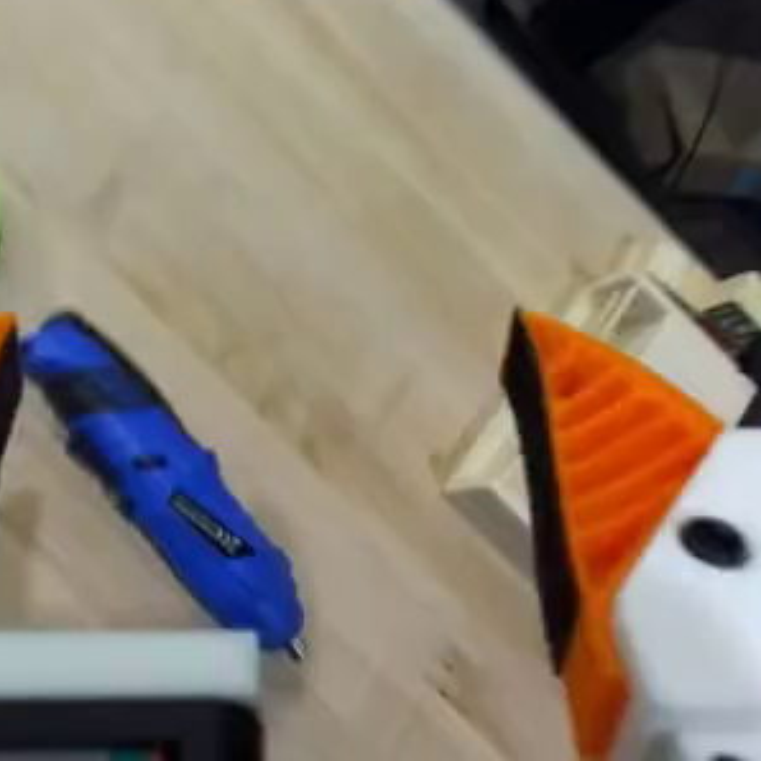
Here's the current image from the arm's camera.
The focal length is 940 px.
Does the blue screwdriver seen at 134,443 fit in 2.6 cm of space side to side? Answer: no
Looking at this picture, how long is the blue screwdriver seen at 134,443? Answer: 20 cm
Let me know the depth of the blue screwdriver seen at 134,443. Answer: 47 cm
